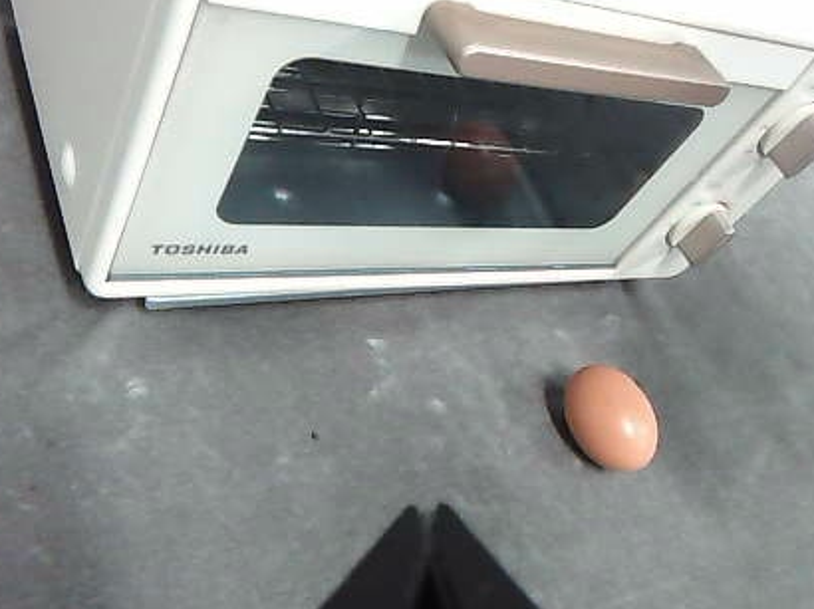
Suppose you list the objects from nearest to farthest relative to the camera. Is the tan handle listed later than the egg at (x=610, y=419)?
No.
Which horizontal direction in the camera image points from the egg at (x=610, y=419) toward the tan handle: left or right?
Left.
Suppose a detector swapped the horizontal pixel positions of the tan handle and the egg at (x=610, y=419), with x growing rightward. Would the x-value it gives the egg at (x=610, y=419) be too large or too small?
Too small.
